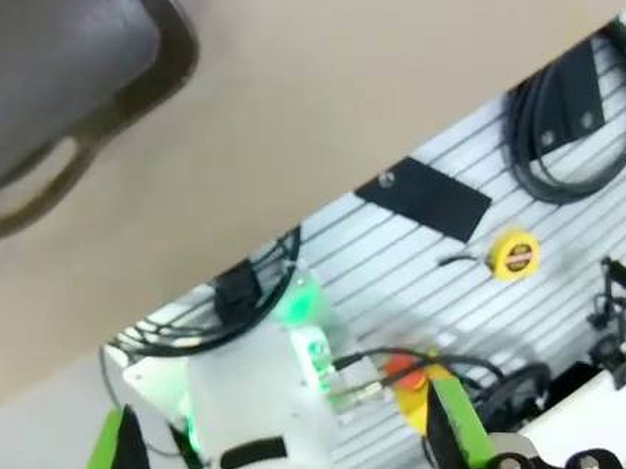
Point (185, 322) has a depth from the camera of 0.54 metres.
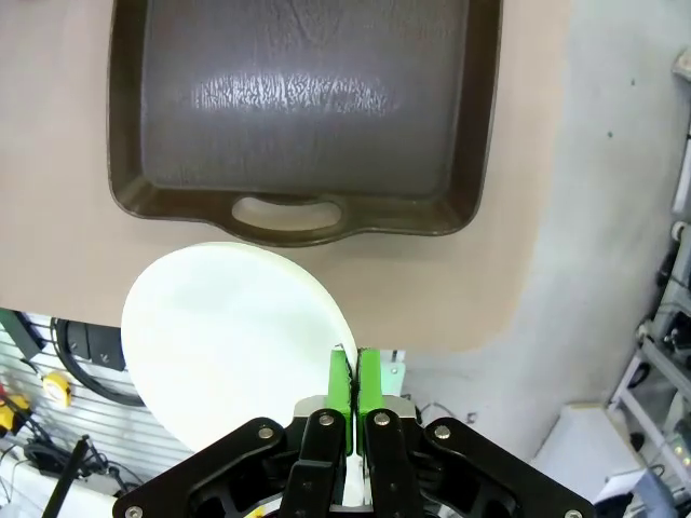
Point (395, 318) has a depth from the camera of 0.35 metres.
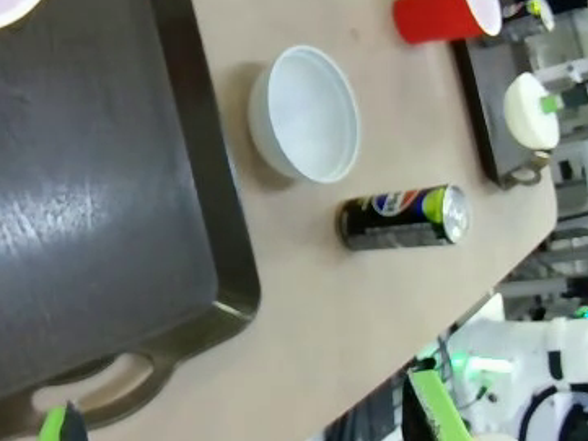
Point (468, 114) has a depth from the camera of 0.79 metres.
